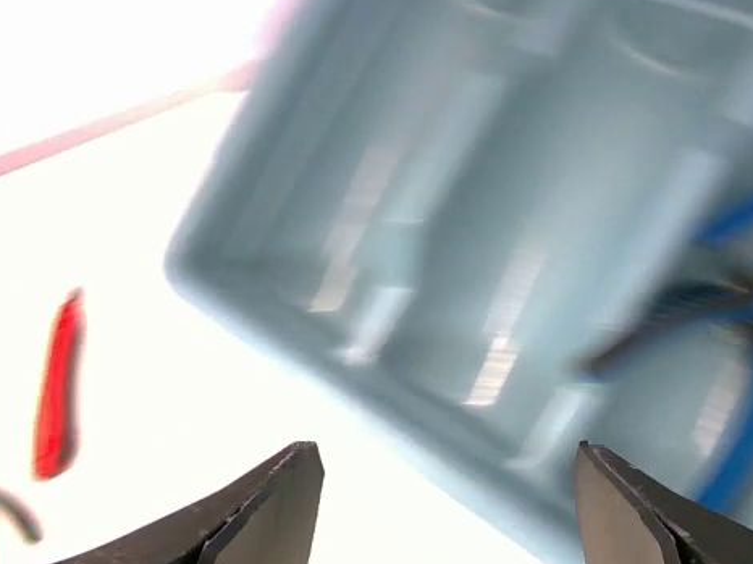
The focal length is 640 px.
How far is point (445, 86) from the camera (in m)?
0.407
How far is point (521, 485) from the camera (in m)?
0.303
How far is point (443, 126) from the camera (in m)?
0.334
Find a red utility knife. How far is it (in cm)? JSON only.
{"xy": [55, 441], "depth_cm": 48.9}
